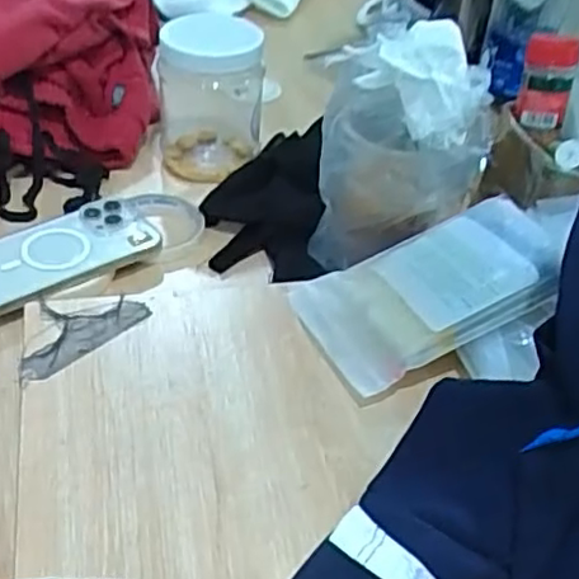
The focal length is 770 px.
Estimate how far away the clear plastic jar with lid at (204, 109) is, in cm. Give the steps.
Edges: (208, 13), (208, 183)
Real size ~ 15.9 cm
Apparent size = 183 - 13 = 170 px
Distance from the camera = focal length * real size / apparent size = 770 * 15.9 / 170 = 72.0 cm
